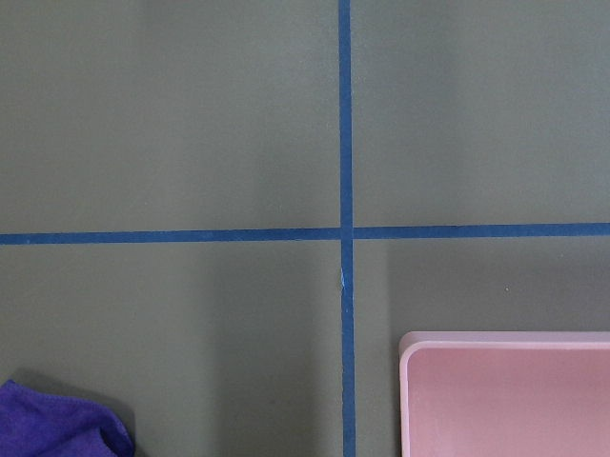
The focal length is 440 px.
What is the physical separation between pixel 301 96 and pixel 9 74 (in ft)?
0.933

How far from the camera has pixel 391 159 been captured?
1.222 feet

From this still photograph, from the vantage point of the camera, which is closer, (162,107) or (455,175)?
(455,175)

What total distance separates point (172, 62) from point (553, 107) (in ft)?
1.089

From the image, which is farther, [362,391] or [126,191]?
[126,191]

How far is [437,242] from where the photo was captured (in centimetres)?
36.3

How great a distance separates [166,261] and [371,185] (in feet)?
0.624

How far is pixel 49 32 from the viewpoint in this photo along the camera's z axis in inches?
16.49

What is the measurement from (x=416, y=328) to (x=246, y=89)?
0.829ft

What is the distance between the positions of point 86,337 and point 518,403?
1.198 ft

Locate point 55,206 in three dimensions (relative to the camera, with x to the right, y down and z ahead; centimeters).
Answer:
(-22.9, -1.9, 40.3)

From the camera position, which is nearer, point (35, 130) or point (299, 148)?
point (299, 148)

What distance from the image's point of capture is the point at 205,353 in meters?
0.377

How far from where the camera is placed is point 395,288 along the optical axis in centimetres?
36.3

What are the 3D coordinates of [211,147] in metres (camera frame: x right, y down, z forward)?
(-0.084, -0.071, 0.391)

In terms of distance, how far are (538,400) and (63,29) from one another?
20.74 inches

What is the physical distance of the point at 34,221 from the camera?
15.91 inches

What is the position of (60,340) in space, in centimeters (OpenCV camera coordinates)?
(-21.9, 10.1, 39.3)

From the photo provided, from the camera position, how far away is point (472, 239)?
0.360 m

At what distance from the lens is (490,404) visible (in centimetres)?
34.4

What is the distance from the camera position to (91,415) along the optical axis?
14.86 inches
